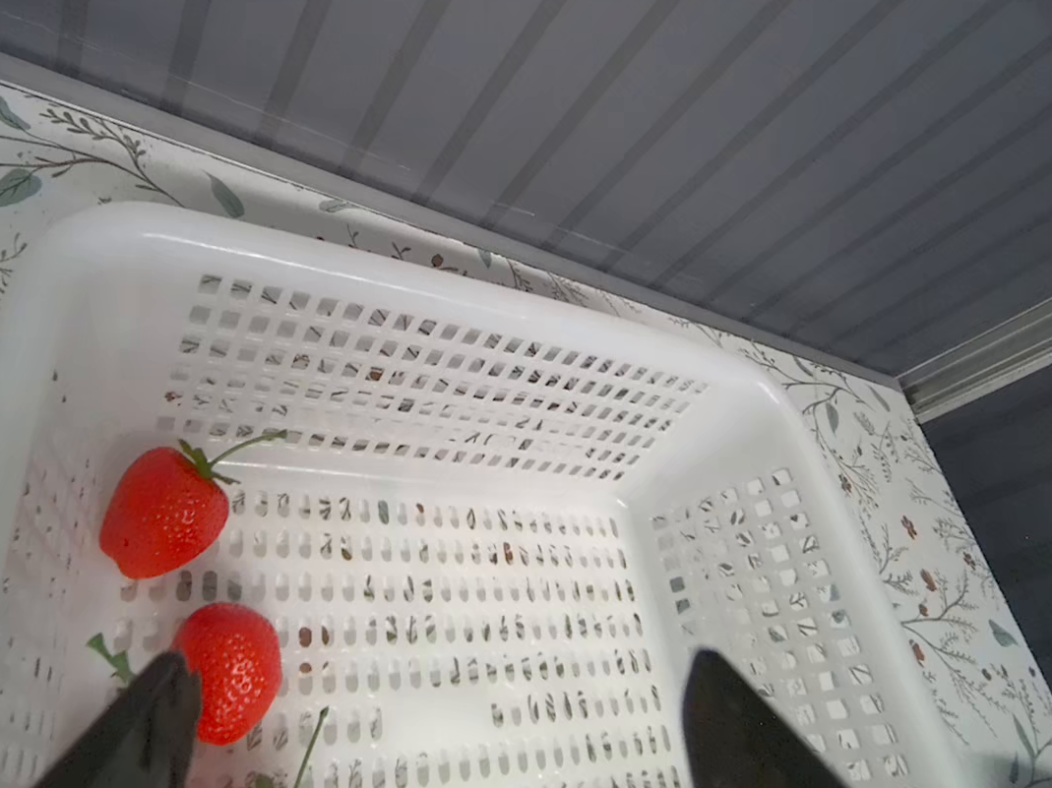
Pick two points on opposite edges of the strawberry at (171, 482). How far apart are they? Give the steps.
True size ≈ 3.8 cm
Edges: (136, 460), (227, 518)
Size in pixels = √((227 - 136)² + (518 - 460)²) = 108 px
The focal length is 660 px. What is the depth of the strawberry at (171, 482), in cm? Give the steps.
Distance = focal length · true size / size in pixels = 660 · 3.8 / 108 = 23.2 cm
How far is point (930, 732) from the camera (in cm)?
26.1
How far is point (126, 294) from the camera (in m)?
0.21
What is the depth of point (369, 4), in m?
0.36
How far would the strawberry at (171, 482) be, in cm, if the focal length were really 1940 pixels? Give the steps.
Distance = focal length · true size / size in pixels = 1940 · 3.8 / 108 = 68.3 cm
